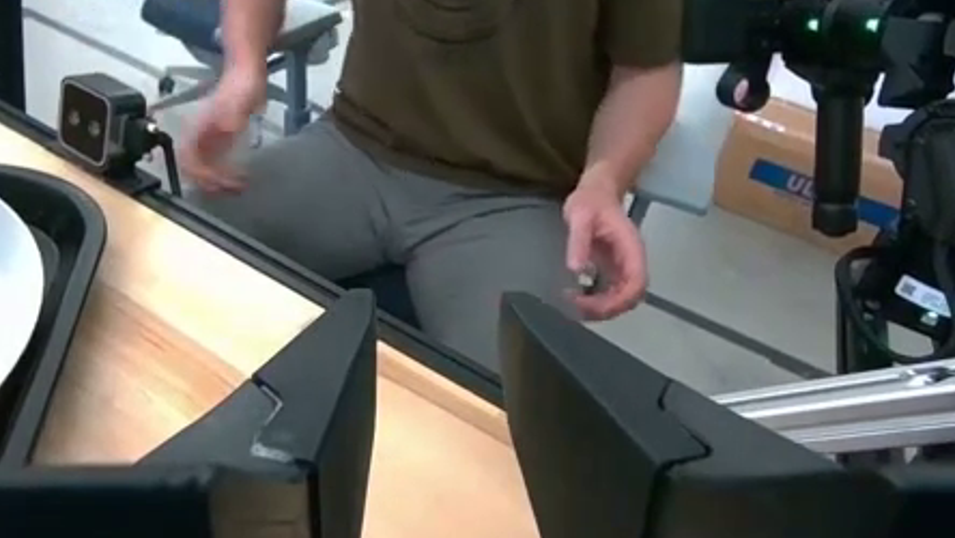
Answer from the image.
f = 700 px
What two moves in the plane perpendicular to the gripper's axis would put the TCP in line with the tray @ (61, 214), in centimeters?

Move the gripper 17.1 cm left and 7.3 cm down.

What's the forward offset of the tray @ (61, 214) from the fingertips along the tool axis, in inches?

Around 9.2 in to go.

